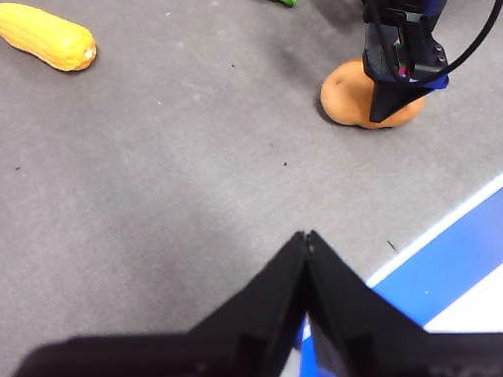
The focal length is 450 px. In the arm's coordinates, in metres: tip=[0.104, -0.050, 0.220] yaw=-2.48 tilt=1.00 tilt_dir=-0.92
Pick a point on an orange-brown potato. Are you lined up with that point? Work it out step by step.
Orange-brown potato: pixel (348, 87)
Going straight down, the gripper lands: below the picture
Error right in the picture ≈ 0.039 m
Error up in the picture ≈ 0.239 m
Picture right, in the arm's axes = (cos(yaw), sin(yaw)) = (cos(-2.48), sin(-2.48)) = (-0.789, -0.614)
Picture up, in the arm's axes = (-sin(yaw), cos(yaw)) = (0.614, -0.789)
Move = error right × picture right + error up × picture up = 0.039 × (-0.789, -0.614) + 0.239 × (0.614, -0.789) = (0.116, -0.213) m
Goal = tip + move = (0.104, -0.050) + (0.116, -0.213) = (0.220, -0.263) m
Length of the move = √(0.116² + (-0.213)²) = 0.243 m
Lined up (within 0.02 m)? 0.243 ≥ 0.02, so no
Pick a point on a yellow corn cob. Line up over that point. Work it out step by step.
Yellow corn cob: pixel (61, 43)
Going straight down, the gripper lands: below the picture
Error right in the picture ≈ -0.233 m
Error up in the picture ≈ 0.297 m
Picture right, in the arm's axes = (cos(yaw), sin(yaw)) = (cos(-2.48), sin(-2.48)) = (-0.789, -0.614)
Picture up, in the arm's axes = (-sin(yaw), cos(yaw)) = (0.614, -0.789)
Move = error right × picture right + error up × picture up = -0.233 × (-0.789, -0.614) + 0.297 × (0.614, -0.789) = (0.366, -0.091) m
Goal = tip + move = (0.104, -0.050) + (0.366, -0.091) = (0.470, -0.141) m
Length of the move = √(0.366² + (-0.091)²) = 0.377 m
Lined up to begin with (within 0.02 m)? 0.377 ≥ 0.02, so no
